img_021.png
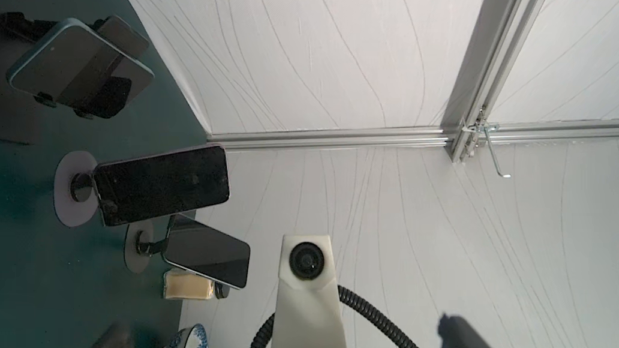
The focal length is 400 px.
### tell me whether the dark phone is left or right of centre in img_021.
Left.

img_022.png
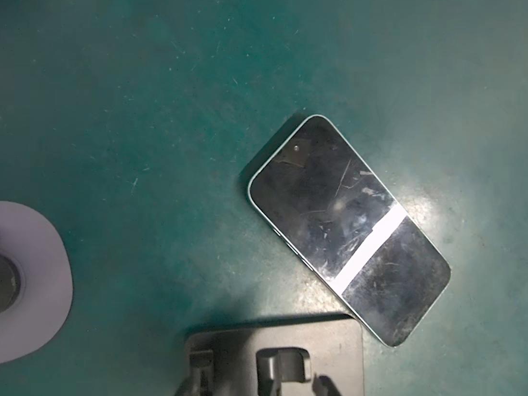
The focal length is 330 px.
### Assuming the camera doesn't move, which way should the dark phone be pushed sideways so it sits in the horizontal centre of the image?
Left.

